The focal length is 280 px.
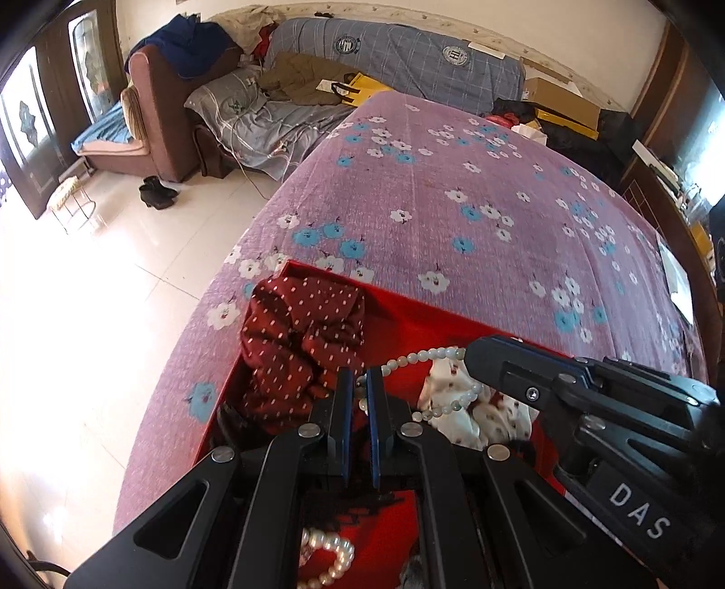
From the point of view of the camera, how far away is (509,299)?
9.14 inches

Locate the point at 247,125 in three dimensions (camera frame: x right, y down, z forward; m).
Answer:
(-0.517, -0.807, 1.009)

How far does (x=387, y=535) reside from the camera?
13.1 centimetres

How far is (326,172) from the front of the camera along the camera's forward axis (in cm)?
27.8

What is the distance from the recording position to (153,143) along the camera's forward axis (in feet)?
3.482

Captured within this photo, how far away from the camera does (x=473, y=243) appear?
26.0 cm

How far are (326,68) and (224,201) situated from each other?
913mm

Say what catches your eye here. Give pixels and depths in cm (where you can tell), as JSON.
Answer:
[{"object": "brown armchair", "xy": [167, 90]}, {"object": "cluttered sofa", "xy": [385, 58]}, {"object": "white pearl strand", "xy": [347, 553]}, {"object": "dark red dotted scrunchie", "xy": [299, 339], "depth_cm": 14.7}, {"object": "red tray", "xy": [408, 318], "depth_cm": 19.4}, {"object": "pale green bead necklace", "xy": [420, 357]}]

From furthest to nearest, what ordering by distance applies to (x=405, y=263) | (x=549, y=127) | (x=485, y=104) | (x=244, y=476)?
1. (x=485, y=104)
2. (x=549, y=127)
3. (x=405, y=263)
4. (x=244, y=476)

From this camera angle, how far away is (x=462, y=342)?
0.640 ft

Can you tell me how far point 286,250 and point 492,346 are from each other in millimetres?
175

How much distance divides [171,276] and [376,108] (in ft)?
3.766

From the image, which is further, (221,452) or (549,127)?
(549,127)

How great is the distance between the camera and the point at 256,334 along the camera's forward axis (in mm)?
141

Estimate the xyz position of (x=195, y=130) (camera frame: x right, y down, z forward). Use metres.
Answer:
(-0.916, -0.952, 1.123)

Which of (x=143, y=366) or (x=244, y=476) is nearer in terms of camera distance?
(x=244, y=476)

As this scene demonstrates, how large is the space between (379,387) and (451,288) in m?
0.151

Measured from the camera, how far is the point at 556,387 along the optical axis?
0.071m
